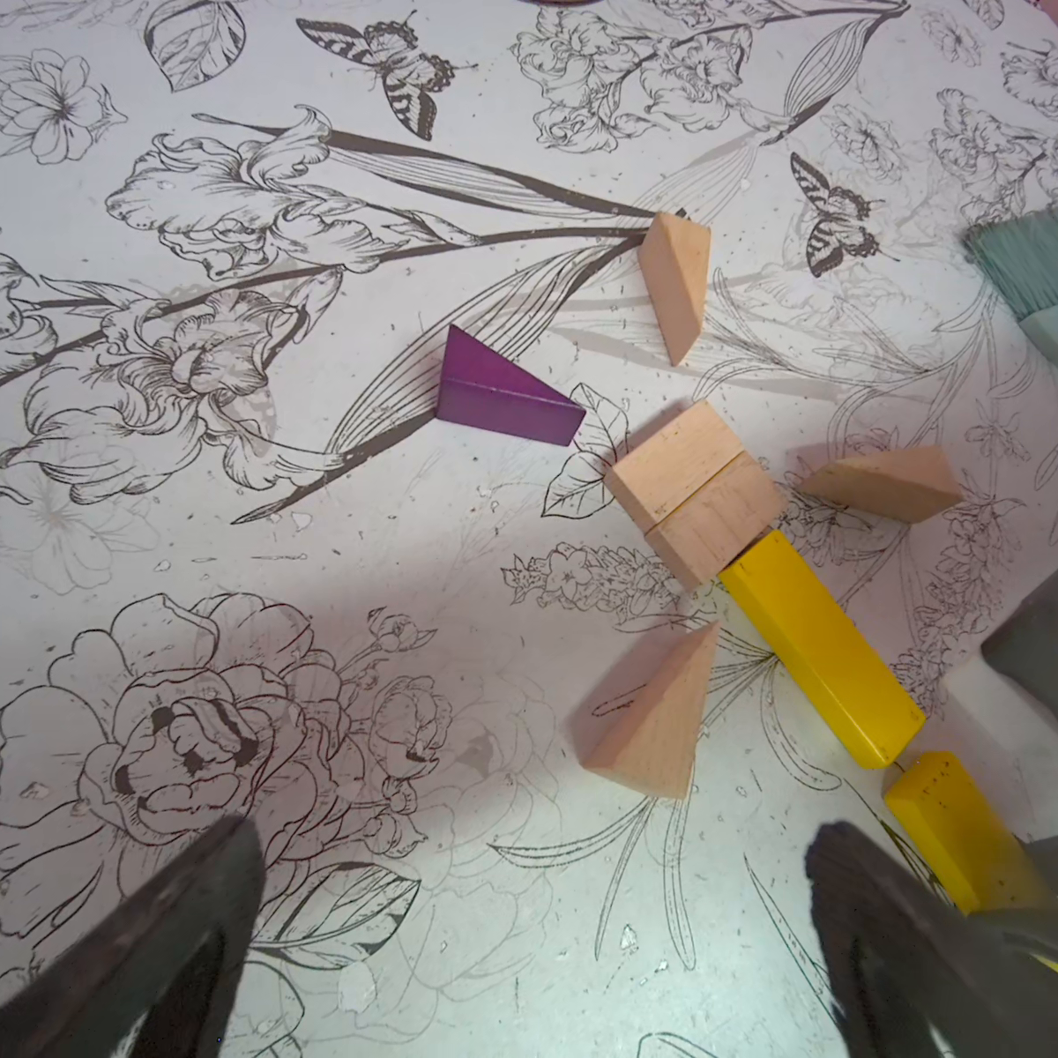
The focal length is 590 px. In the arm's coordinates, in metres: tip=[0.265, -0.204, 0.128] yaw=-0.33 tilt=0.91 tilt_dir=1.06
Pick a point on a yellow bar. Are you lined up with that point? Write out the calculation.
Yellow bar: pixel (788, 604)
Where the gripper would land, going straight down: (461, 827)
Error right in the picture ~ 0.127 m
Error up in the picture ~ 0.076 m
Picture right, in the arm's axes = (cos(yaw), sin(yaw)) = (cos(-0.33), sin(-0.33)) = (0.946, -0.324)
Picture up, in the arm's axes = (-sin(yaw), cos(yaw)) = (0.324, 0.946)
Move = error right * picture right + error up * picture up = 0.127 * (0.946, -0.324) + 0.076 * (0.324, 0.946) = (0.145, 0.031) m
Goal = tip + move = (0.265, -0.204) + (0.145, 0.031) = (0.410, -0.173) m
Distance to move = sqrt(0.145**2 + 0.031**2) = 0.148 m
Lined up (within 0.02 m)? 0.148 >= 0.02, so no
